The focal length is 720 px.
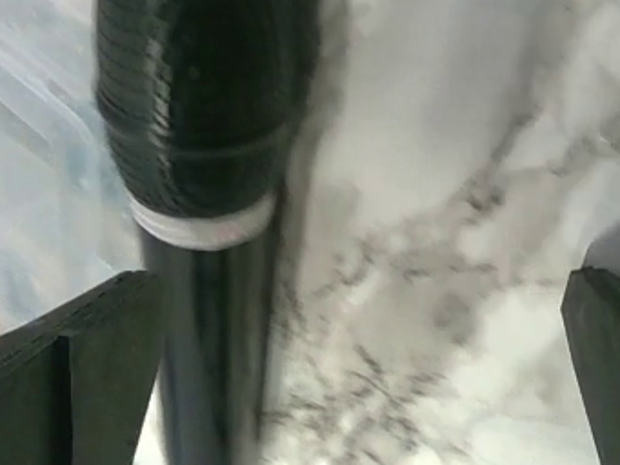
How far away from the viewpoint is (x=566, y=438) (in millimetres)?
172

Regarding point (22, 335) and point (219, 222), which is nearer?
point (22, 335)

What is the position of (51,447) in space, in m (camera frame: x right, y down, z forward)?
(-0.036, 0.030, 0.107)

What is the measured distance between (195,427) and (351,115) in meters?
0.12

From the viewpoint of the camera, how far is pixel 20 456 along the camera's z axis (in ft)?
0.33

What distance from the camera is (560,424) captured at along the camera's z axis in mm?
171

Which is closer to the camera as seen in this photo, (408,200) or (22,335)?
(22,335)

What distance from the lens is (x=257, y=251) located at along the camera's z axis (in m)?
0.19

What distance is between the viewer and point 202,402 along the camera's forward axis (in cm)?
22.6

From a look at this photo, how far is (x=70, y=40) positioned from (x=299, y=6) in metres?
0.08

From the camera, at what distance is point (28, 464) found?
0.330ft

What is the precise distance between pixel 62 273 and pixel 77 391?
6.88 inches

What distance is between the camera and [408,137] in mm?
161

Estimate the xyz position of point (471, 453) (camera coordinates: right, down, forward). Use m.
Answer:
(0.045, 0.062, 0.199)

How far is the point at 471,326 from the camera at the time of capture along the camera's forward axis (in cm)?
17.6

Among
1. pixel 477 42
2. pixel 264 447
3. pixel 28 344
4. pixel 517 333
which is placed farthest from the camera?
pixel 264 447

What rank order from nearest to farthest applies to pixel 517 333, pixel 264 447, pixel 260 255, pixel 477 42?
pixel 477 42, pixel 517 333, pixel 260 255, pixel 264 447

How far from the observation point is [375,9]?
151 mm

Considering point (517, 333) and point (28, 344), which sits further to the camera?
point (517, 333)

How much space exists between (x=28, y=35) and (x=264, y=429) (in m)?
0.16

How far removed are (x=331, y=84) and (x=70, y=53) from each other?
3.16 inches

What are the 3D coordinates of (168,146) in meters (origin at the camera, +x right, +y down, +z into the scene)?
(-0.029, -0.018, 0.153)

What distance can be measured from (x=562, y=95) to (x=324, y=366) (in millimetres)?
124
